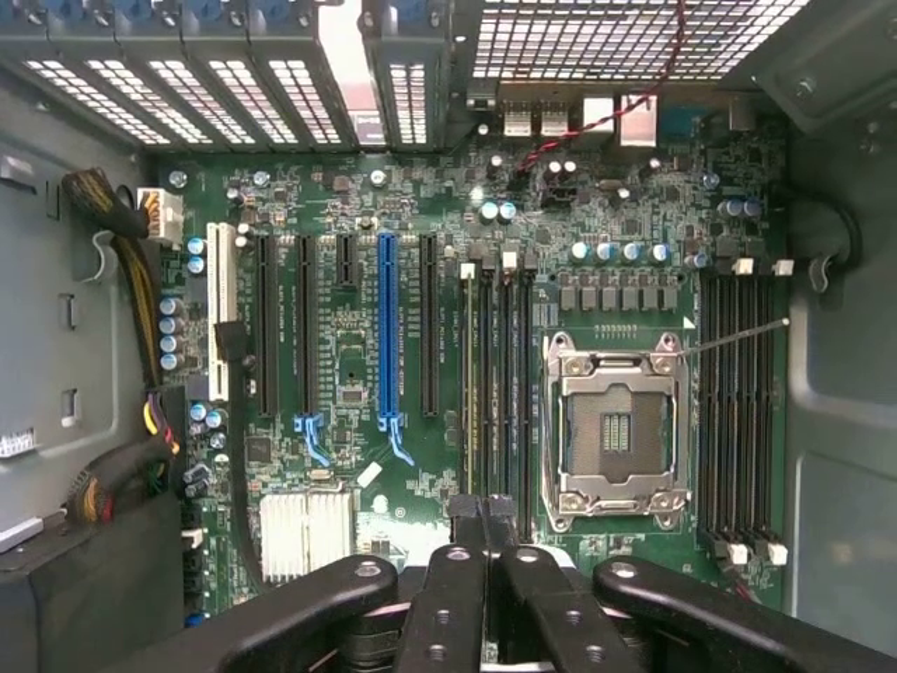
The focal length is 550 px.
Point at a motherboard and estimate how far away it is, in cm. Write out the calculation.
Location: (474, 321)
Opposite edges: (168, 370), (786, 362)
Apparent span = √((786 − 168)² + (370 − 362)²) = 618 px
Physical span ≈ 31.8 cm
Distance = focal length × physical span / apparent span = 550 × 31.8 / 618 = 28.3 cm
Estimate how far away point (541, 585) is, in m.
0.097
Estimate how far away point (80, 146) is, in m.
0.225
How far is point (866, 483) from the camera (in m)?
0.238
